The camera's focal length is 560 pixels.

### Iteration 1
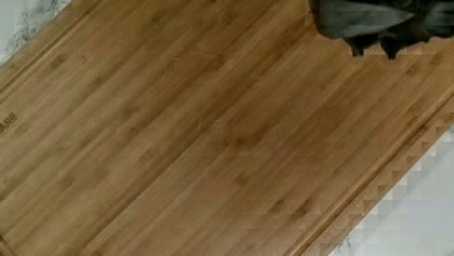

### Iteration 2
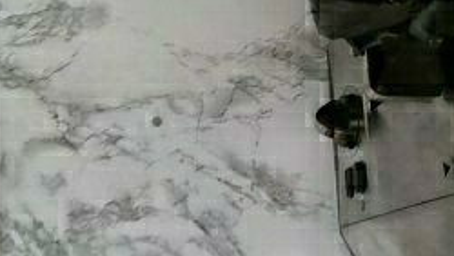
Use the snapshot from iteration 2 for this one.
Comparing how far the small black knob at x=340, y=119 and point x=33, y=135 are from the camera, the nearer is the small black knob at x=340, y=119.
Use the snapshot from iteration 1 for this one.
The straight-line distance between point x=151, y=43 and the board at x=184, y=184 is 121 millimeters.
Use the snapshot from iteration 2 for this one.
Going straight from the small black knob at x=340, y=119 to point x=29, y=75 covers 178 millimeters.
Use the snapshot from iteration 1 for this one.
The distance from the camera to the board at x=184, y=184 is 438 millimeters.
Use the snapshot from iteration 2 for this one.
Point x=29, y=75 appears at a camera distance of 332 millimeters.
